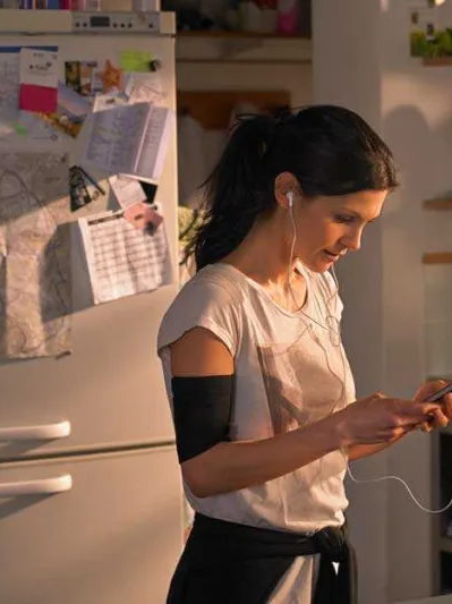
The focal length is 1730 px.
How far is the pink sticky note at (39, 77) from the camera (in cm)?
378.3
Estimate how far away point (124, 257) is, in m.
3.91
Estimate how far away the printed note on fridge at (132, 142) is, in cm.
389.6
